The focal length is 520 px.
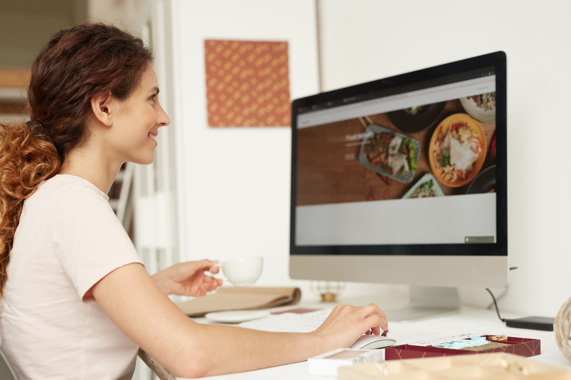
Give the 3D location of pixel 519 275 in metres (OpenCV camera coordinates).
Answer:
(0.52, 0.19, 1.16)

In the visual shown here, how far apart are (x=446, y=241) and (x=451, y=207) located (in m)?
0.07

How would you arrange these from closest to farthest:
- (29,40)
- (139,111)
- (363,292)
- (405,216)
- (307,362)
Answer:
(307,362) → (139,111) → (405,216) → (363,292) → (29,40)

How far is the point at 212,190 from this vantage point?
6.23 feet

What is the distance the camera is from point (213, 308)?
1301mm

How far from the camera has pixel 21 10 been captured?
7424 millimetres

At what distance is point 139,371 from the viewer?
7.57 feet

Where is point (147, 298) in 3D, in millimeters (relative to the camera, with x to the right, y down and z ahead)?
(-179, 140, 679)

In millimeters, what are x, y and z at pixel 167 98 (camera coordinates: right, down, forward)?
(-467, -362, 2068)

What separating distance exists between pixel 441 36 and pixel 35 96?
101cm

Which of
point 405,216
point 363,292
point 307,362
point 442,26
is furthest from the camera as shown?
point 363,292

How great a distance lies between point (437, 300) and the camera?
121 centimetres

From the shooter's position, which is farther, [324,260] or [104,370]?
[324,260]

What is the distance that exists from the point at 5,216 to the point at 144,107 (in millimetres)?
289

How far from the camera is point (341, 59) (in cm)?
192

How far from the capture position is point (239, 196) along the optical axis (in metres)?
1.92

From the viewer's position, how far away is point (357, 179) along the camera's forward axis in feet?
4.00

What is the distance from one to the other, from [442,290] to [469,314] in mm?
80

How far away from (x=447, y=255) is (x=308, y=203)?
1.35 ft

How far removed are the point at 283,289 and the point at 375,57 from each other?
811 mm

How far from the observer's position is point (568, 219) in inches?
41.1

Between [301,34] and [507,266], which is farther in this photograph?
[301,34]

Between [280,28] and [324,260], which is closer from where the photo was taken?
[324,260]
